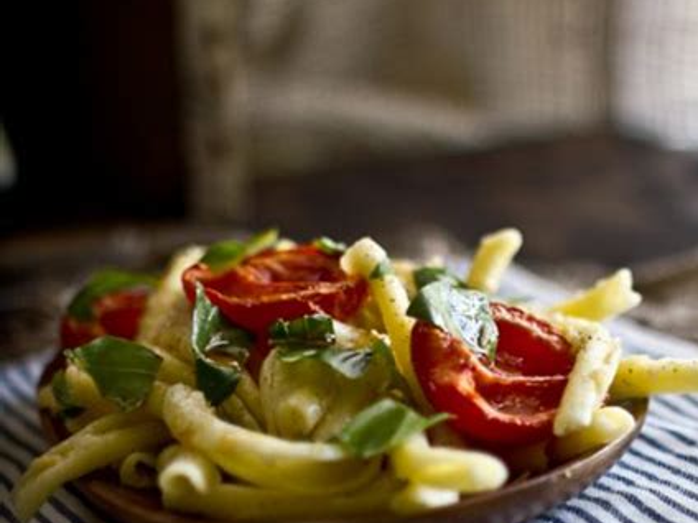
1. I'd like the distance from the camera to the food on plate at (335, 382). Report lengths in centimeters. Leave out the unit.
60
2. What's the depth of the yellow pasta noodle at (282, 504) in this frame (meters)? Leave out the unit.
0.57
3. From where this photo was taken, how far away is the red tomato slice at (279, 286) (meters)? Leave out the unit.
0.63
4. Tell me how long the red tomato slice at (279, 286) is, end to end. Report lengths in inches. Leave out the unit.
2
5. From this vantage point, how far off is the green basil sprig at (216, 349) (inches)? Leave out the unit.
24
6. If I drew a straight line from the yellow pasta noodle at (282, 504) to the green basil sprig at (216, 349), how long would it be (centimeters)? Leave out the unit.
7
